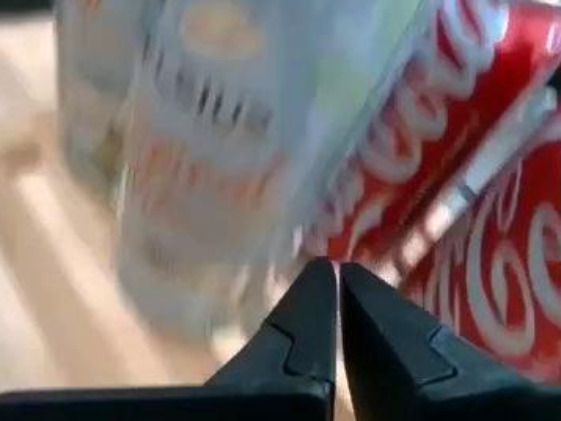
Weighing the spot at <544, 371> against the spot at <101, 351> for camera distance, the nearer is the spot at <544, 371>.
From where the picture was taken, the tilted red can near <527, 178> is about 4.6 inches away.
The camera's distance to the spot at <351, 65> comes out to 3.3 inches.
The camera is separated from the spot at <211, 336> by 6.7 inches.
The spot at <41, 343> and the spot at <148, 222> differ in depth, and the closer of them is the spot at <148, 222>.
